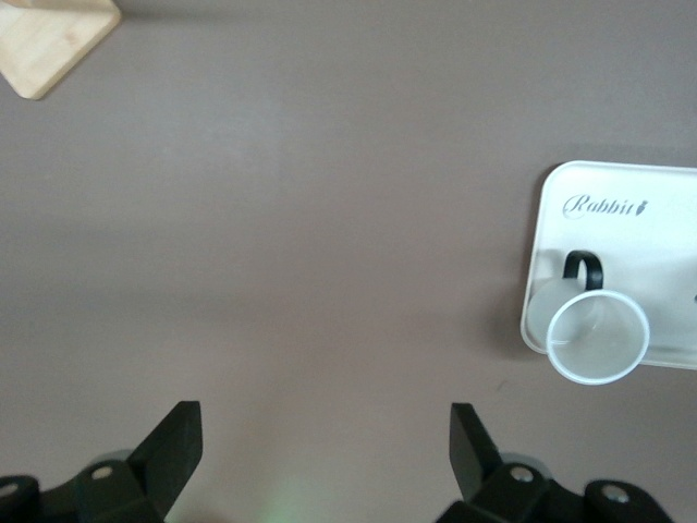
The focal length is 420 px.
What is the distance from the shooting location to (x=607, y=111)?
44.8 cm

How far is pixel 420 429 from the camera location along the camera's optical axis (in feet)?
1.769

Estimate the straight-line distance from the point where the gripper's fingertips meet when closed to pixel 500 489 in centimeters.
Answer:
8.1

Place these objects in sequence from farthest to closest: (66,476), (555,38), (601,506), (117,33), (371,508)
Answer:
(66,476) → (371,508) → (117,33) → (555,38) → (601,506)

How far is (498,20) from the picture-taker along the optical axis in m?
0.442

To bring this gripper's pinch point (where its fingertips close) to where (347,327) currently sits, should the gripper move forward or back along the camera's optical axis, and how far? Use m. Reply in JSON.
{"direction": "forward", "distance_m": 0.359}

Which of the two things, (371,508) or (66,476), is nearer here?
(371,508)

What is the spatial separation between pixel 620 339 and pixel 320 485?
1.356 ft

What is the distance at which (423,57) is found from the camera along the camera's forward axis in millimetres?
457

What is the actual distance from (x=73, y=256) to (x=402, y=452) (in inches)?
19.61

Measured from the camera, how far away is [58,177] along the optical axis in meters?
0.526

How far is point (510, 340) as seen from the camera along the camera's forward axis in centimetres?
50.6

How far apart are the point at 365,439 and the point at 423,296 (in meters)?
0.206

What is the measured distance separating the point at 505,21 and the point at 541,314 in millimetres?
312

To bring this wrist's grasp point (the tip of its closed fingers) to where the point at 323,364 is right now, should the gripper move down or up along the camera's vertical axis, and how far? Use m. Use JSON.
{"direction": "down", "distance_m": 0.063}

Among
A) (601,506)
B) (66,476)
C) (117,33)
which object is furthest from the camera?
(66,476)

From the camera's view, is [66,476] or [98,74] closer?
[98,74]

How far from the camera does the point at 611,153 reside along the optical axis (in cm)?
45.5

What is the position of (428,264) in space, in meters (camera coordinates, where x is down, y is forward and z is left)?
(-0.002, 0.499, -0.090)

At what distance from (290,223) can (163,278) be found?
18.1 cm

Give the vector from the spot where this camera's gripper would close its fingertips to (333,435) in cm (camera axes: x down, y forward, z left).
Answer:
(16.0, 38.9, 1.3)

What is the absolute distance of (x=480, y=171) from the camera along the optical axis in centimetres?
47.3

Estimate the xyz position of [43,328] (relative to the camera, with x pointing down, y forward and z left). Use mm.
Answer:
(85, 569, 420)

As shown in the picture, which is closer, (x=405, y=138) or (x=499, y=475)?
(x=499, y=475)

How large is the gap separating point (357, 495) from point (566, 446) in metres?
0.278

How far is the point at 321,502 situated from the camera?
0.574m

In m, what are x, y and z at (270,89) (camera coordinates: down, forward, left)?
(-0.201, 0.480, 0.093)
